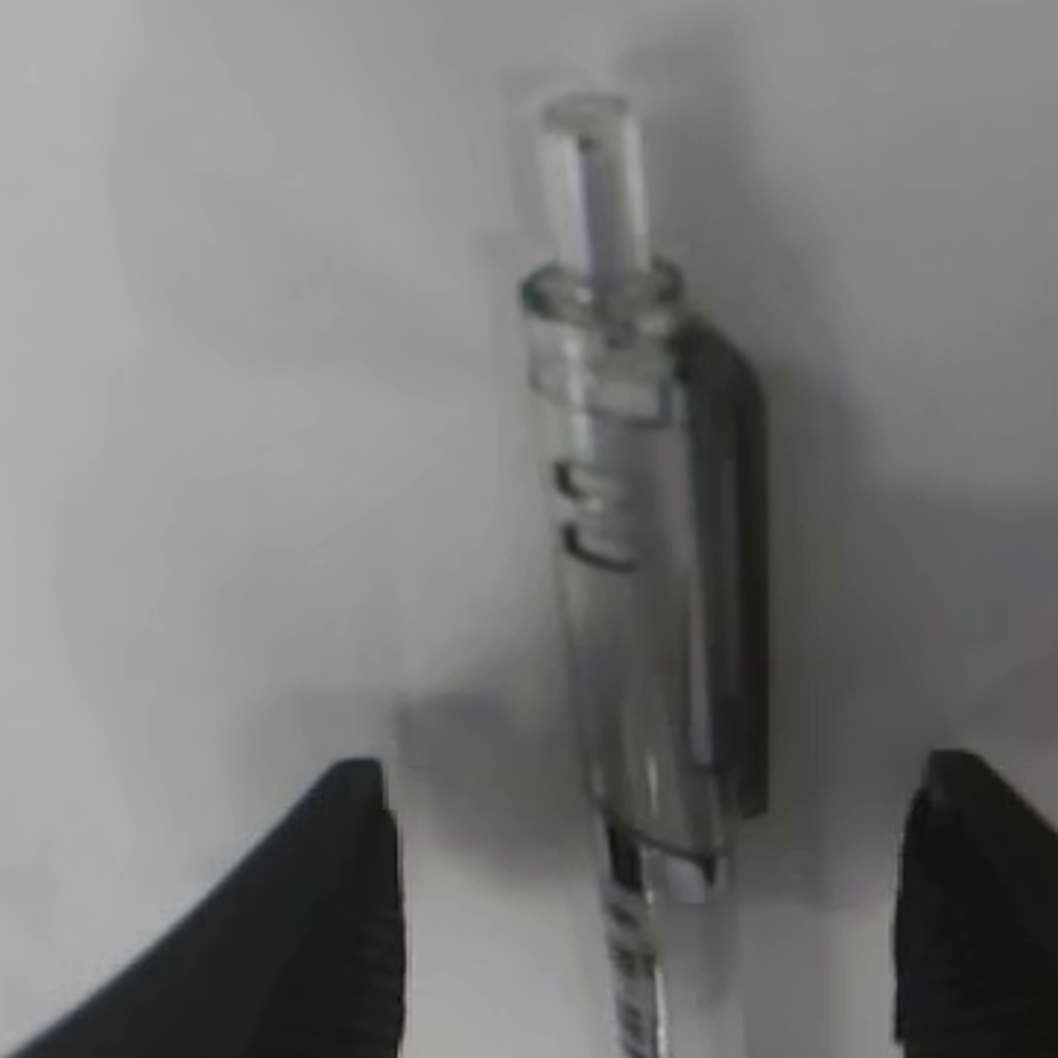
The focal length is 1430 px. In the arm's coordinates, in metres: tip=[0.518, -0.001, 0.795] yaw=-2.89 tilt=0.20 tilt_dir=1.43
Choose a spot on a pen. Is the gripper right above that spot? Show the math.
Pen: pixel (659, 816)
Spot straight below the gripper: (644, 799)
Offset right in the image ~ 0.001 m
Offset up in the image ~ 0.006 m
Image right, in the arm's axes = (cos(yaw), sin(yaw)) = (cos(-2.89), sin(-2.89)) = (-0.969, -0.249)
Image up, in the arm's axes = (-sin(yaw), cos(yaw)) = (0.249, -0.969)
Move = offset right * image right + offset up * image up = 0.001 * (-0.969, -0.249) + 0.006 * (0.249, -0.969) = (0.001, -0.006) m
Goal = tip + move = (0.518, -0.001) + (0.001, -0.006) = (0.519, -0.007) m
Distance to move = sqrt(0.001**2 + (-0.006)**2) = 0.006 m
Lined up (within 0.02 m)? 0.006 < 0.02, so yes
